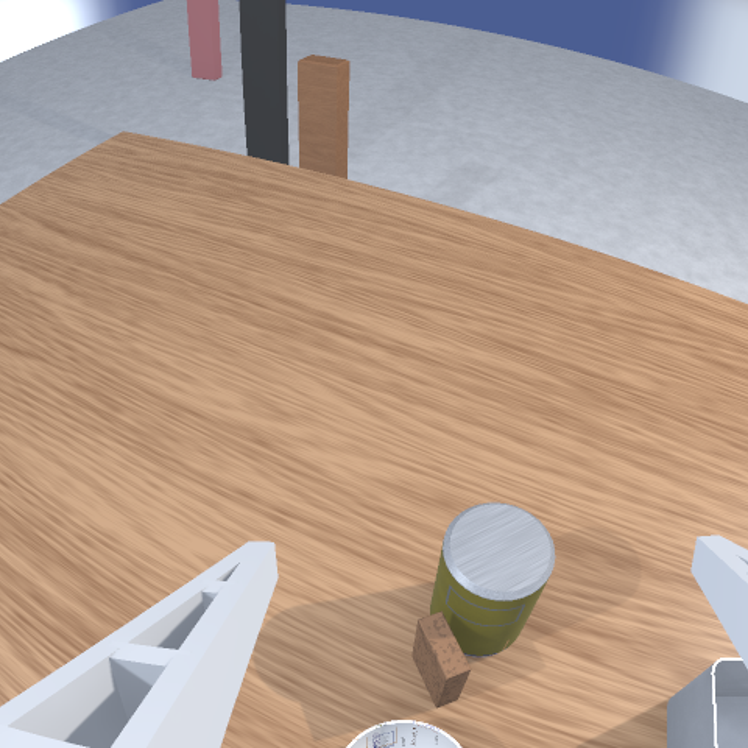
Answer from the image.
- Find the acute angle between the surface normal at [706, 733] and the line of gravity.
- About 89°
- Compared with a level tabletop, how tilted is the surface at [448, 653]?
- About 0°
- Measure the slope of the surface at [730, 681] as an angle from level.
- About 90°
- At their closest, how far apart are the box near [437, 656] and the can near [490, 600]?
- About 8 millimetres
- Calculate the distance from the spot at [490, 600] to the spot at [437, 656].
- About 51 millimetres
